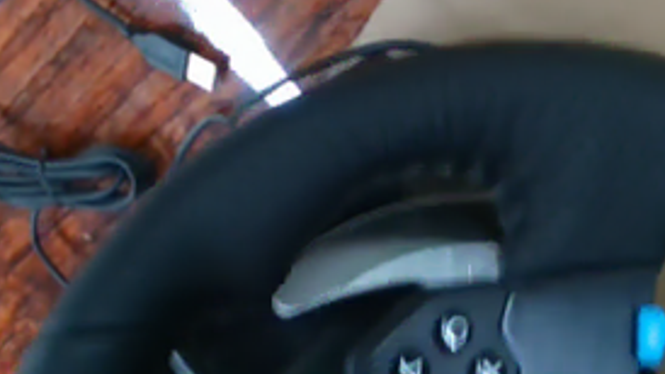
(1) Estimate the camera's range to the spot at pixel (462, 146). (in centimeters)
Solution: About 26.3 cm.
(2) Report the depth value at the spot at pixel (42, 246). (in centimeters)
Solution: About 56.8 cm.
(3) Can you tell how far the spot at pixel (663, 299) is from the camera (centimeters)?
Solution: About 39.5 cm.
(4) Which lies at the greater depth: the spot at pixel (646, 241) or the spot at pixel (3, 32)?
Solution: The spot at pixel (3, 32).
